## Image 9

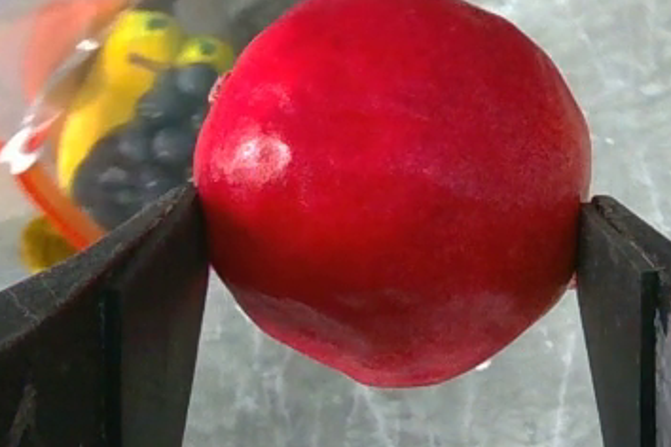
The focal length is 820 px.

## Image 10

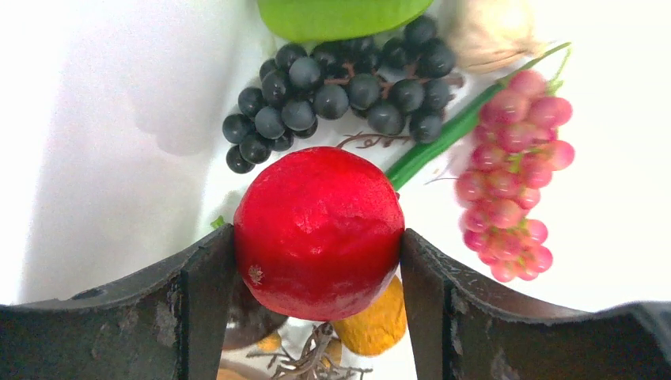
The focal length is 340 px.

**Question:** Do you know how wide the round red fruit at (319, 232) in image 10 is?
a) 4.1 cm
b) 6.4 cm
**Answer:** b

